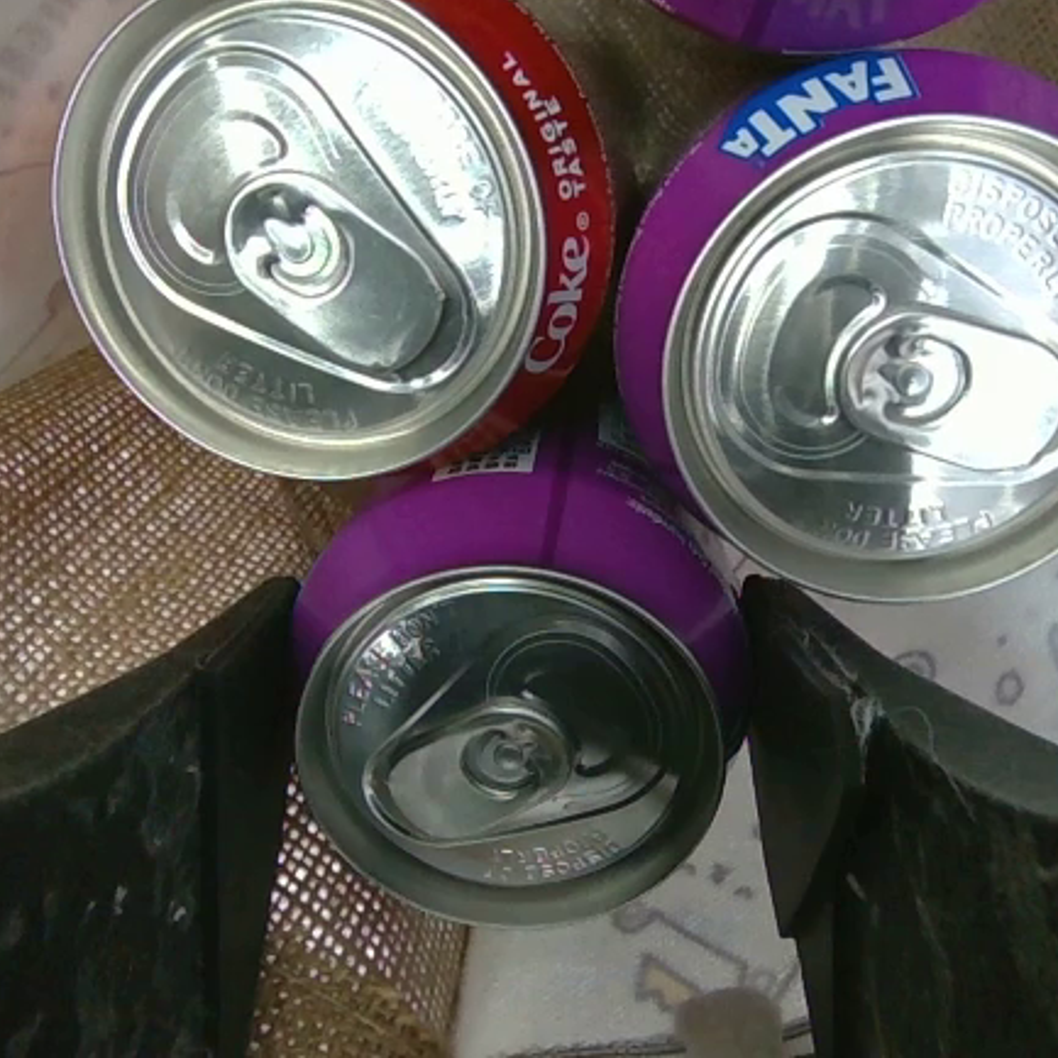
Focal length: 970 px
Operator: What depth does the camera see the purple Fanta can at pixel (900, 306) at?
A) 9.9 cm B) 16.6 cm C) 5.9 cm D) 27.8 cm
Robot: A
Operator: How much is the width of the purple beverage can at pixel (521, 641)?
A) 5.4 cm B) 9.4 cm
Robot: A
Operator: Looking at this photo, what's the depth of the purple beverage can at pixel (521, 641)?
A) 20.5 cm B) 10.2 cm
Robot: B
